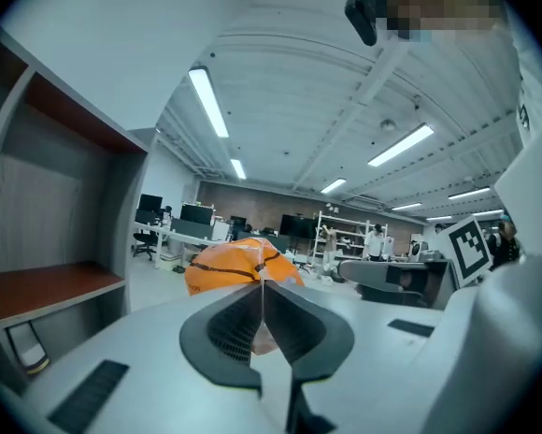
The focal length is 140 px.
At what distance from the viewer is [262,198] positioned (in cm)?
476.2

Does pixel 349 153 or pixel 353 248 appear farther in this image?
pixel 353 248

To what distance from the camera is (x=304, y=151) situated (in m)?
2.909

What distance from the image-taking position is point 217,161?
3.961m

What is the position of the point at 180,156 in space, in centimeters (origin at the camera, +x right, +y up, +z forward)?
(-259.1, 173.2, 339.1)

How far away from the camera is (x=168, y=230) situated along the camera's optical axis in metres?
2.137

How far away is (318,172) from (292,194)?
1.228 m

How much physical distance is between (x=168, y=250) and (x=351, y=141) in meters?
4.128

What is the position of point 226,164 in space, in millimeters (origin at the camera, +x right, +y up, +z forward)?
(-1379, 1651, 4080)

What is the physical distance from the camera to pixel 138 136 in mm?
211

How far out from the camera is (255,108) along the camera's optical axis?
6.043ft

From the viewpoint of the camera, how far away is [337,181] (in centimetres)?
330.2

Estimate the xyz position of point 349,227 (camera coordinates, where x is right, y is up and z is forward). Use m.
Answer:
(2.883, -0.410, 4.811)

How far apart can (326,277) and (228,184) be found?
4.173m

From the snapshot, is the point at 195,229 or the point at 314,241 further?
the point at 314,241

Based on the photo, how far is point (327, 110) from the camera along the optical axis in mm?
1689

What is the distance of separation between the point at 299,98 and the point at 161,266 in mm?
3612

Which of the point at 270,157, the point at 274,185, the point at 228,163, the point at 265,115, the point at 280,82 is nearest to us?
the point at 280,82

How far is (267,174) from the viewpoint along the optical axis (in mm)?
4347

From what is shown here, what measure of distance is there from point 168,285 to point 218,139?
289.4cm

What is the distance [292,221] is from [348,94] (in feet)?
12.761

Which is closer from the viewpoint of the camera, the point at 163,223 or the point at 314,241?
the point at 163,223

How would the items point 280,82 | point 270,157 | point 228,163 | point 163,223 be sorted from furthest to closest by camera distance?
point 228,163
point 270,157
point 163,223
point 280,82
